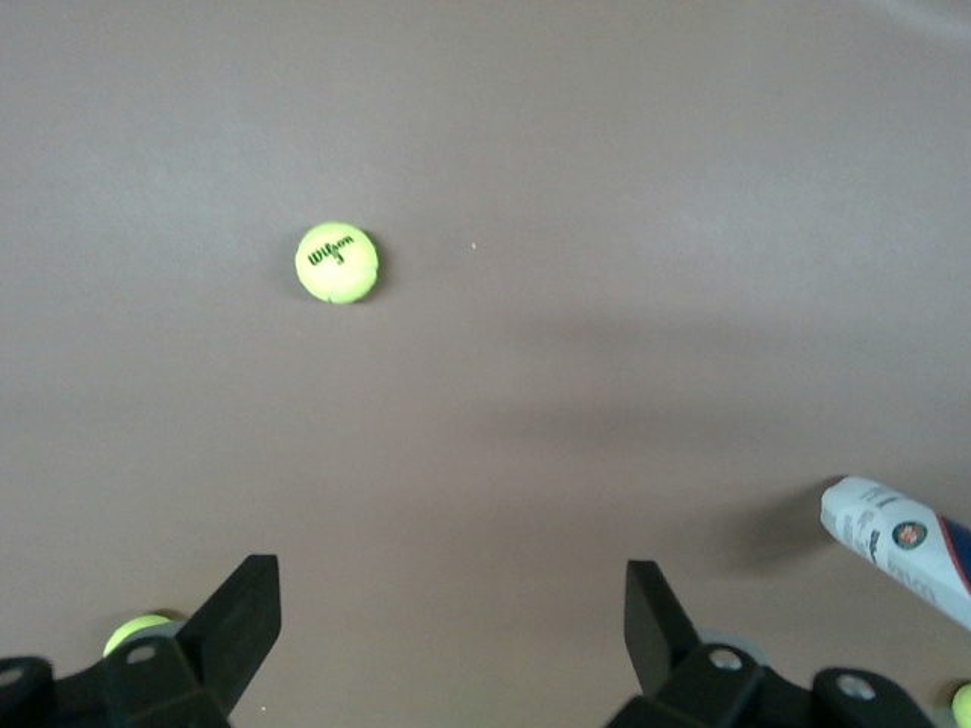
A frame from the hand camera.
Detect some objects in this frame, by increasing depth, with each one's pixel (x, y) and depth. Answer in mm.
1. yellow tennis ball: [337, 263], 485 mm
2. white tube: [929, 552], 496 mm
3. yellow tennis ball: [132, 627], 569 mm

